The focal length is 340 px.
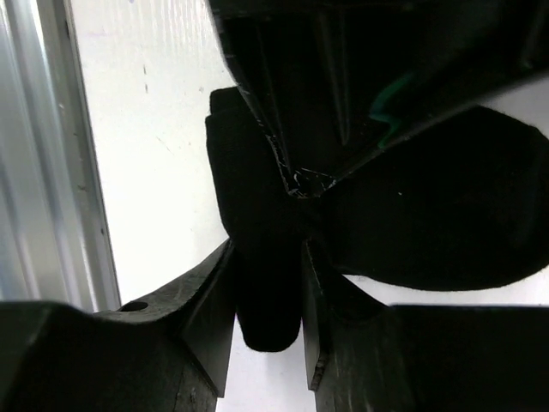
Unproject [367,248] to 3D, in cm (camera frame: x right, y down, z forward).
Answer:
(3.7, 1.9, 14.6)

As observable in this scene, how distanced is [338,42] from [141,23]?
0.373 feet

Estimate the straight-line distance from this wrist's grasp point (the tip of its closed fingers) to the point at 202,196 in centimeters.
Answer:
4.6

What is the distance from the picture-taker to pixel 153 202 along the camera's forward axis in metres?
0.175

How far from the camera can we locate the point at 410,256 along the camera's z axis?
5.59 inches

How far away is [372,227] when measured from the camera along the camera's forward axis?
0.474 feet

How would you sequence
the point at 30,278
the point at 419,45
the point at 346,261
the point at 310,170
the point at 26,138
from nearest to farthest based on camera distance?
the point at 419,45, the point at 310,170, the point at 346,261, the point at 26,138, the point at 30,278

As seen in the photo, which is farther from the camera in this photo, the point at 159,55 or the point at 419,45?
the point at 159,55

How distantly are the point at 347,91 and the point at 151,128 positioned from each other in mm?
110

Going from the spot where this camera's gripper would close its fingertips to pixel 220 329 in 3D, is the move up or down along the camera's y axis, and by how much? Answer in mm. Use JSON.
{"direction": "down", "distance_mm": 19}

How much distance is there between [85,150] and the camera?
17.7cm

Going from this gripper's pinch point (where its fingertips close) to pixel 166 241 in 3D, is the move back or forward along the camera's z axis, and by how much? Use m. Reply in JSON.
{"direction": "forward", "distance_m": 0.031}

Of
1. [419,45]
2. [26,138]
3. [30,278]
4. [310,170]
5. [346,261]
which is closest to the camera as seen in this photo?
[419,45]

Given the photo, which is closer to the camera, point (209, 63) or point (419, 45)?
point (419, 45)

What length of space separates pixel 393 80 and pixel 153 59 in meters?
0.116

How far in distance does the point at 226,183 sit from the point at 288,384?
0.133m

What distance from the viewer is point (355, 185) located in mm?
141

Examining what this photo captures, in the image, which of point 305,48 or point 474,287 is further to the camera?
point 474,287

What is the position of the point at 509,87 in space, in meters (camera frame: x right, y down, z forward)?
(0.047, -0.024, 0.069)

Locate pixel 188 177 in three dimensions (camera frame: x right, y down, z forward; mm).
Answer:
(-46, -13, 167)

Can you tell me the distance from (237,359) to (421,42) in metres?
0.183

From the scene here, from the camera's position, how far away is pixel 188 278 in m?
0.097

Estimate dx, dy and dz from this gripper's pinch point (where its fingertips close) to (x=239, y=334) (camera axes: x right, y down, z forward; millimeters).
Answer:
(-18, 54, 40)

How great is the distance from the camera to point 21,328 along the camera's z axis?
0.108 feet

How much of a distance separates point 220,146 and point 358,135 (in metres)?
0.050

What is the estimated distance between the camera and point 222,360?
0.105 meters

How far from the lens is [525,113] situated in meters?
0.131
